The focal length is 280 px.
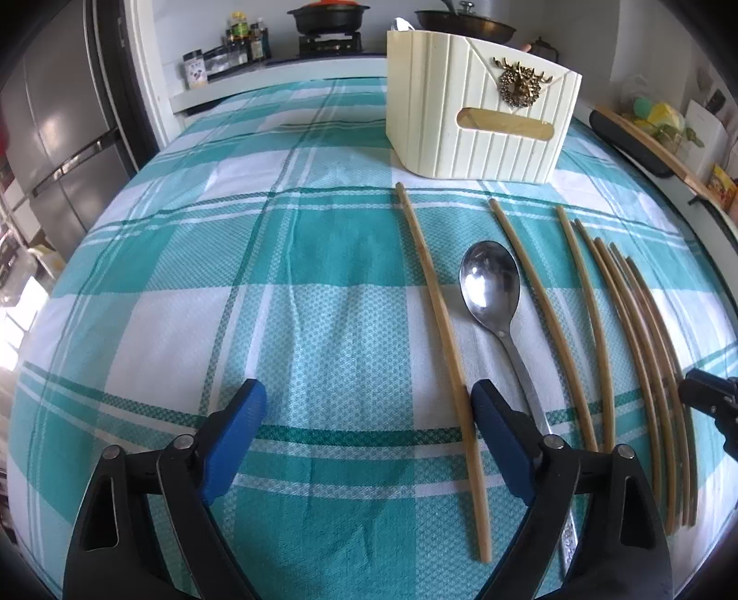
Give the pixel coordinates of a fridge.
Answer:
[60, 139]

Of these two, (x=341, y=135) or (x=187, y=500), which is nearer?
(x=187, y=500)

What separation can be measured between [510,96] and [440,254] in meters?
0.14

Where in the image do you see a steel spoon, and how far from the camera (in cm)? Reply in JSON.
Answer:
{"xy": [493, 295], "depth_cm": 12.8}

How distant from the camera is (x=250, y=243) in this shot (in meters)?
0.17

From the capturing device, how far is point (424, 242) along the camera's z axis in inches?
6.58

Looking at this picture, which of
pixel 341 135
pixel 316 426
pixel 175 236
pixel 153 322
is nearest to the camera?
pixel 316 426

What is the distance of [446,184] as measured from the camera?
0.694 ft

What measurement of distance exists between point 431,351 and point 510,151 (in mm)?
188

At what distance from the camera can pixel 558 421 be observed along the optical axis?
10.1 cm

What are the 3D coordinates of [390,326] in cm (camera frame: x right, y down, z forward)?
(1.1, 1.0, 13.6)

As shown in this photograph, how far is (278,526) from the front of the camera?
0.08 metres

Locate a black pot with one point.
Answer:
(328, 18)

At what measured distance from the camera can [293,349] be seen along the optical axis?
0.13m

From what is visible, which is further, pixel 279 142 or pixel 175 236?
pixel 279 142

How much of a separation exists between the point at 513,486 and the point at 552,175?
30.4cm

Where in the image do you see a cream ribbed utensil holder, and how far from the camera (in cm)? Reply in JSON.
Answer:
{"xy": [479, 111], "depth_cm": 16.4}

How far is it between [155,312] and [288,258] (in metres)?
0.09

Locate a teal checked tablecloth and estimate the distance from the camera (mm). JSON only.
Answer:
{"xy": [286, 286], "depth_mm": 150}

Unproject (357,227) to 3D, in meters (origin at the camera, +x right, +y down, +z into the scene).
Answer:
(-0.006, -0.050, 0.177)

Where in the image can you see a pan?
[466,23]

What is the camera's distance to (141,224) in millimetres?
199

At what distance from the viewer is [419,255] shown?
0.536 ft
